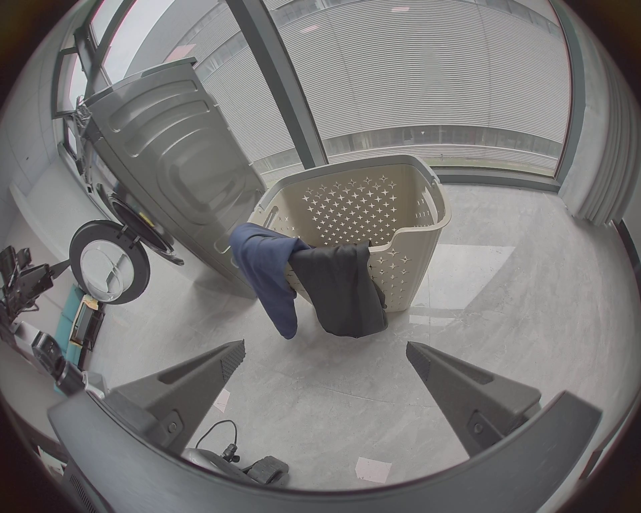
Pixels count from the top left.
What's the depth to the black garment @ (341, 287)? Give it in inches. Approximately 11.7 in.
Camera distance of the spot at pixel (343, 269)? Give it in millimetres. Approximately 270 mm.
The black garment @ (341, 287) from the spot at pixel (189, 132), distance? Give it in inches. Approximately 22.7 in.
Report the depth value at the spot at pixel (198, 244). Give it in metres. Approximately 0.430 m.
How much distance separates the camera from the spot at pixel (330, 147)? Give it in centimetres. Approximately 82.3 cm.
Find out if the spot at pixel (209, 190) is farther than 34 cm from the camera Yes.
